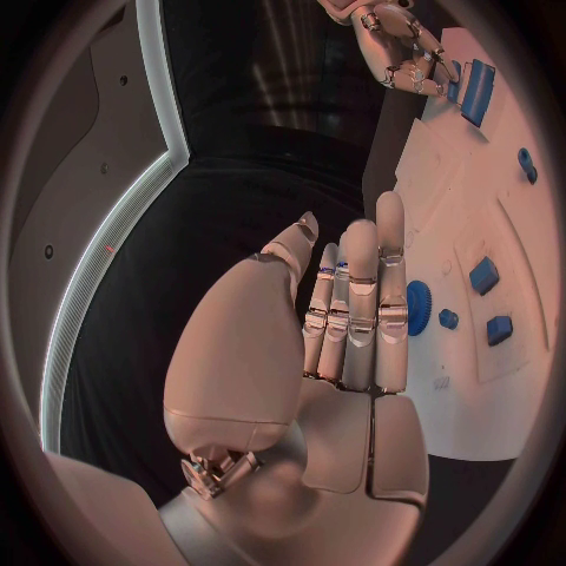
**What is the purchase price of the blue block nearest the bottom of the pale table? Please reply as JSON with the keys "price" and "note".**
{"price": null, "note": "The price cannot be determined from the photo."}

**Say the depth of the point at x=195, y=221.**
38.4 in

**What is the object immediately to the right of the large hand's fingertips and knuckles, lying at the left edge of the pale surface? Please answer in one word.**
Gear

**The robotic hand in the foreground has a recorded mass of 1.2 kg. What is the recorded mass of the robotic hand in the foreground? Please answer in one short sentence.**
The recorded mass of the robotic hand is 1.2 kg.

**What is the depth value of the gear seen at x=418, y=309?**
6.3 in

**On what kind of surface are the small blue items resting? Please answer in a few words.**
A pale, light-coloured tabletop.

